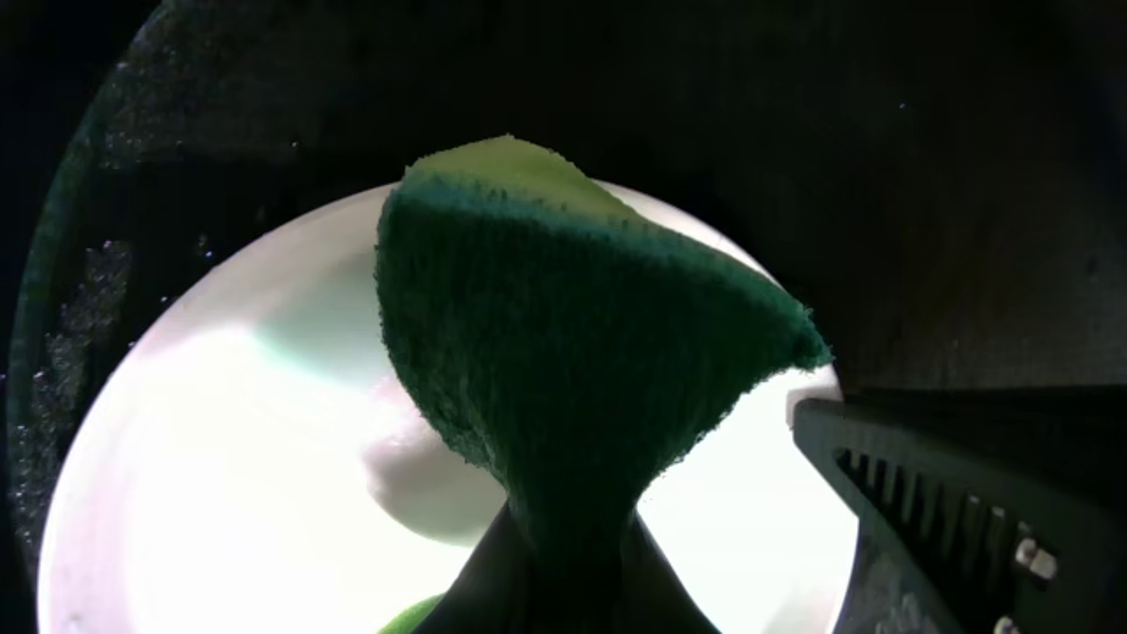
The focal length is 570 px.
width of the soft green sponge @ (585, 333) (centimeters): 5.5
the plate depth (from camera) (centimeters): 13.5
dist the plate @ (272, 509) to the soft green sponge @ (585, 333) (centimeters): 10.5
